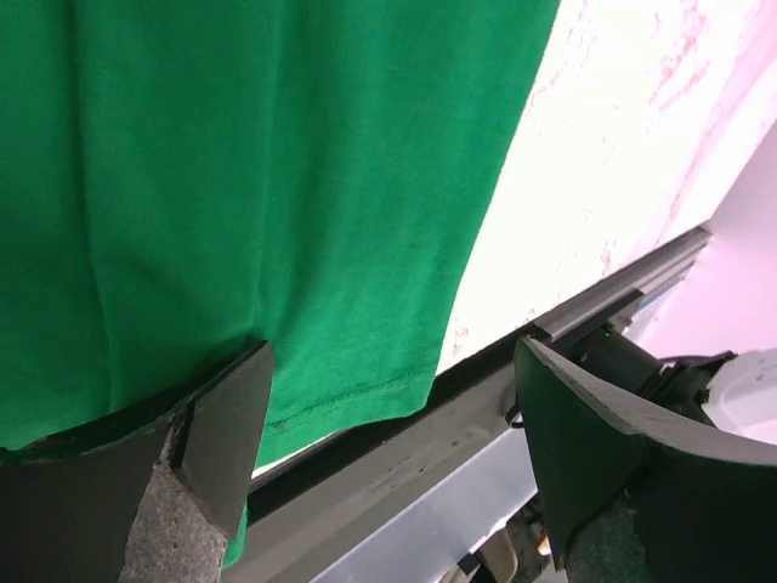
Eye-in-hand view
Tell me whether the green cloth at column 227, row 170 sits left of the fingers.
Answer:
yep
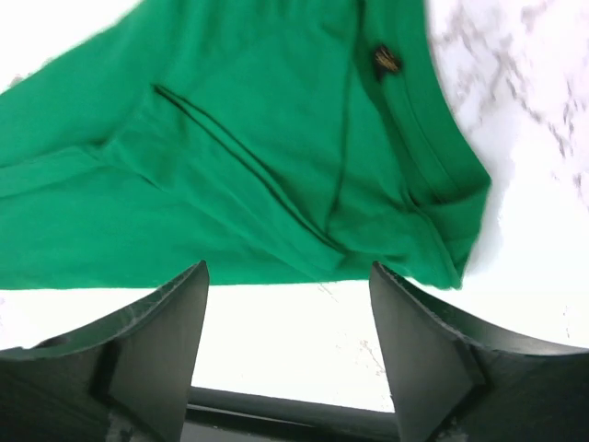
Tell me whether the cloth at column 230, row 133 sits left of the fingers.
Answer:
yep
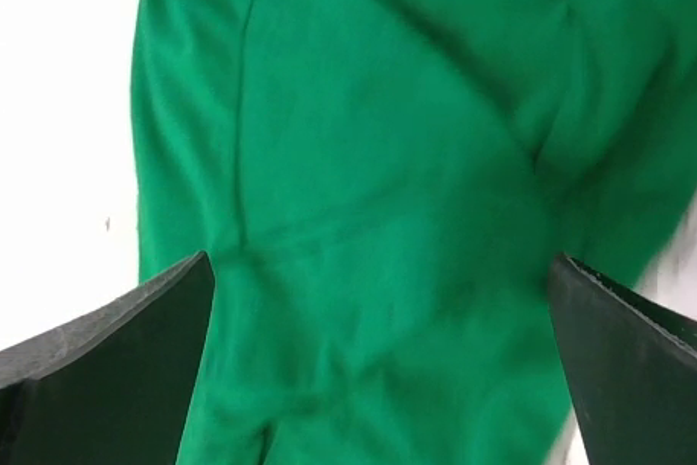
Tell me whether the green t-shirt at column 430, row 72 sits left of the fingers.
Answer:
nope
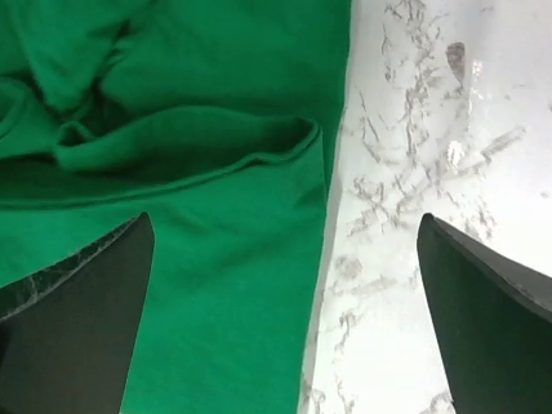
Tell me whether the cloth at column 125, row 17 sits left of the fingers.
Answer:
yep
